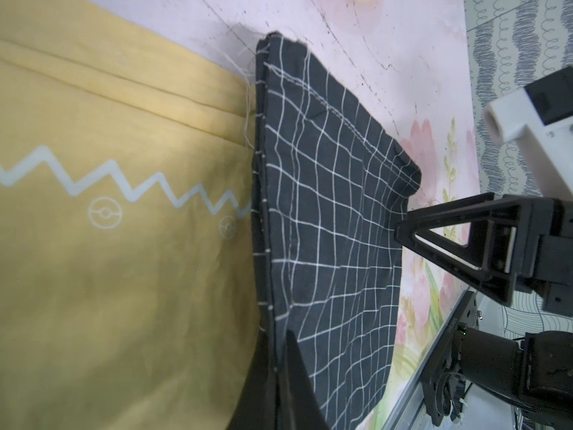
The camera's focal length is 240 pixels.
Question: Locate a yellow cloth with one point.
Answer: (85, 261)

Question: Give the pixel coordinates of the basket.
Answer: This photo doesn't show any basket.

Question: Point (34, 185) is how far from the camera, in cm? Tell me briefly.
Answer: 6.8 centimeters from the camera.

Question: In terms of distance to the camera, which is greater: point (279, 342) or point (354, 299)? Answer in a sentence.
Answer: Point (354, 299), it's more distant.

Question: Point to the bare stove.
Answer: I can't spot any bare stove.

